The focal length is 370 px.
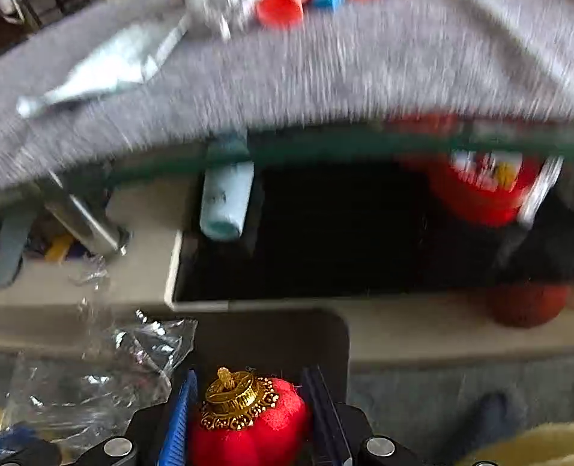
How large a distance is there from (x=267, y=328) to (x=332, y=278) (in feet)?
0.23

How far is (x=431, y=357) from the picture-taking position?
0.40m

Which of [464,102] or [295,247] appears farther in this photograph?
[295,247]

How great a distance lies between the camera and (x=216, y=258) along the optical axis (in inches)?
12.91

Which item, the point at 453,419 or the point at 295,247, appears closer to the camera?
the point at 295,247

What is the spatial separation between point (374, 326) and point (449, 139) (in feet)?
1.09

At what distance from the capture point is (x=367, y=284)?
0.29m

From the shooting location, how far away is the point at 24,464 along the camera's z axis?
0.183 feet

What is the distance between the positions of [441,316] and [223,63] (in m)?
0.37

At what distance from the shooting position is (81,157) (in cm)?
16.4

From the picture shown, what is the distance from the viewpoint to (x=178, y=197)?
37.0 centimetres

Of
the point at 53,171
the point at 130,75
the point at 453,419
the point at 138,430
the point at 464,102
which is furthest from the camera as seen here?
the point at 453,419

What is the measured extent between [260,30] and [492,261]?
0.834ft

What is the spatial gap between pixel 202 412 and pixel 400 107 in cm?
13.3

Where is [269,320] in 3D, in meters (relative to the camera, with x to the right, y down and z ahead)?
(-0.013, 0.064, 0.267)

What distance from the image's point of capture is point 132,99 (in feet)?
0.61

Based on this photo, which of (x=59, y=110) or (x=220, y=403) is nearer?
(x=220, y=403)

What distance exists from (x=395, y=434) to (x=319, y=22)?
0.43m

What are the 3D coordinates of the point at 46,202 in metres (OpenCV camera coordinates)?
(-0.129, -0.021, 0.171)

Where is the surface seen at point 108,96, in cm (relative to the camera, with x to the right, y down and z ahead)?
(-10.6, -8.8, 19.8)

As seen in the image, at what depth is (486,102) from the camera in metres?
0.14

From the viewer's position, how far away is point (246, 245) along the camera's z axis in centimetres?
33.1

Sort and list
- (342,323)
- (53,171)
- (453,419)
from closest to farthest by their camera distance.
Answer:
(53,171), (342,323), (453,419)
